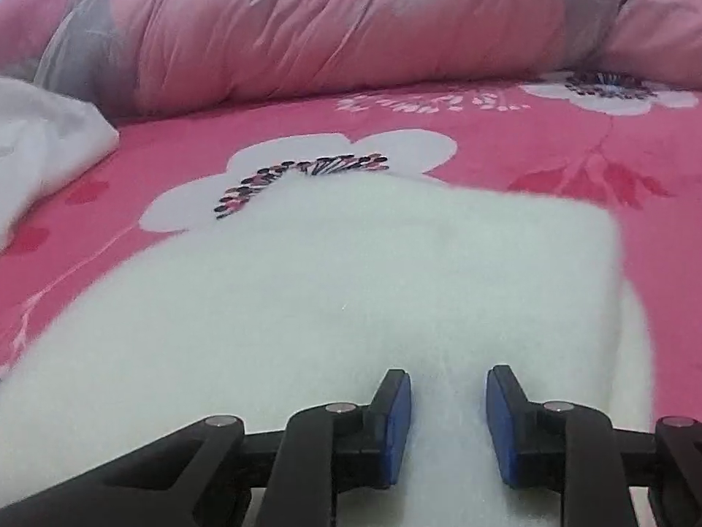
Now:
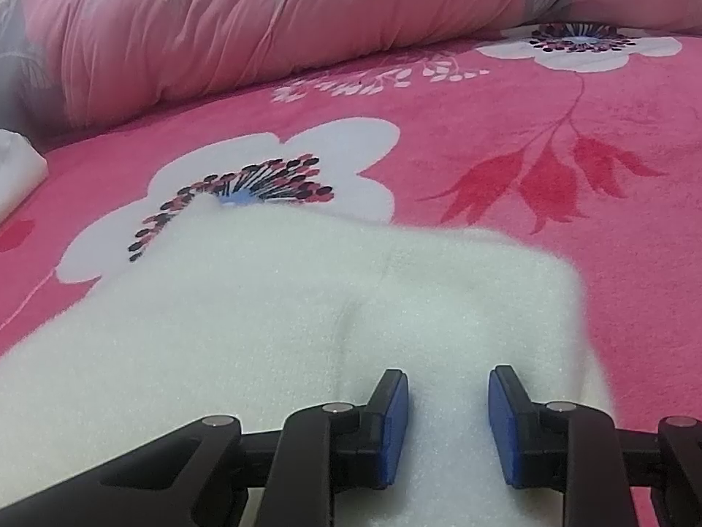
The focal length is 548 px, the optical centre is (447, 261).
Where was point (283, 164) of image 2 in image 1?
[355, 159]
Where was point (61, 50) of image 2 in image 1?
[143, 36]
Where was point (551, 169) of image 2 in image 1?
[584, 185]
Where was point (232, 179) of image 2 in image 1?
[309, 166]
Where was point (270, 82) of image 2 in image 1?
[332, 95]
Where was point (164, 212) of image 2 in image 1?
[246, 185]
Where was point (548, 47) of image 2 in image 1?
[581, 91]
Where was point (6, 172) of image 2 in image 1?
[79, 138]
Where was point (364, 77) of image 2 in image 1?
[420, 99]
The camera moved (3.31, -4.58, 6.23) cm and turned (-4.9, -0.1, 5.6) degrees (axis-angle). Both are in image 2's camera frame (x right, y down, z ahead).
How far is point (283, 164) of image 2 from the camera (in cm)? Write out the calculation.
Same point in image 1: (355, 159)
Lens distortion: too large to triangulate
Depth ≈ 38.7 cm
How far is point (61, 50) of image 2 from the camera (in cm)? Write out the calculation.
Same point in image 1: (143, 36)
Lens distortion: too large to triangulate
Depth ≈ 45.4 cm
